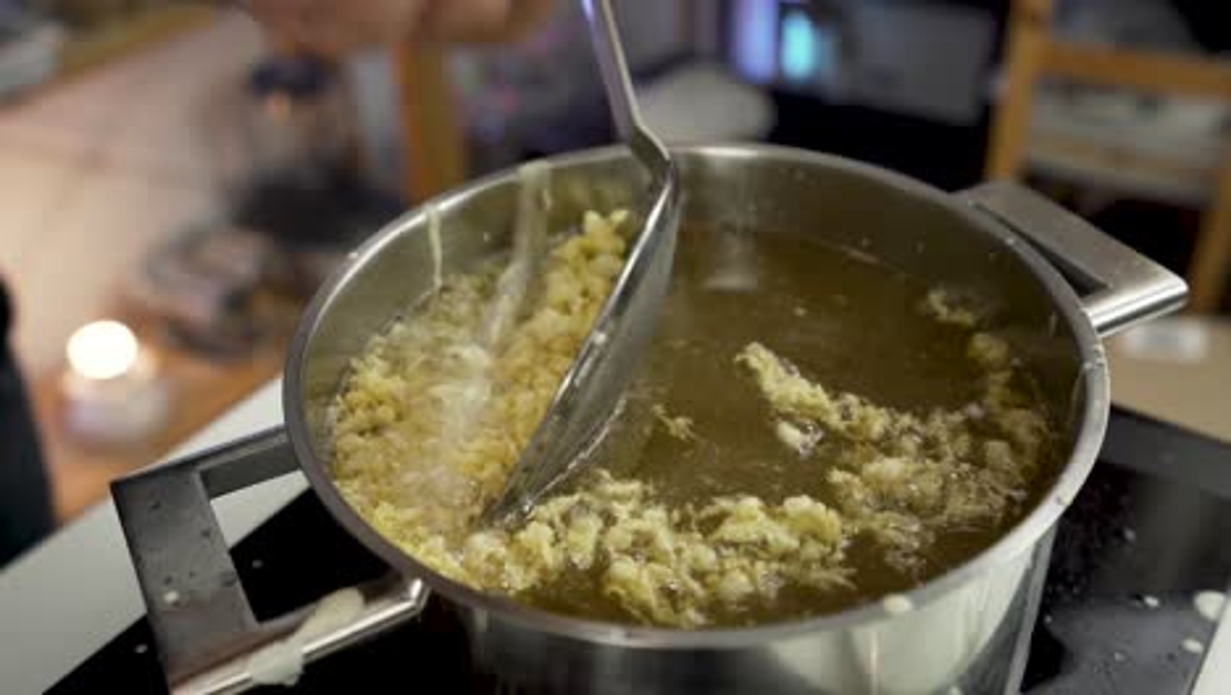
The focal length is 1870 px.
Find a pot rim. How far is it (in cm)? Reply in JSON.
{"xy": [716, 635], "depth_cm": 48.5}
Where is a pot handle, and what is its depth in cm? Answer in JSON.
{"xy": [1085, 256], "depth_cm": 62.0}
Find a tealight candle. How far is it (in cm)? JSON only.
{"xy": [111, 385], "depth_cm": 123.1}
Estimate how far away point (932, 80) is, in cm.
124.6
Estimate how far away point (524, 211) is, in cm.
68.3
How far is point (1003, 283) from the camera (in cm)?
62.8
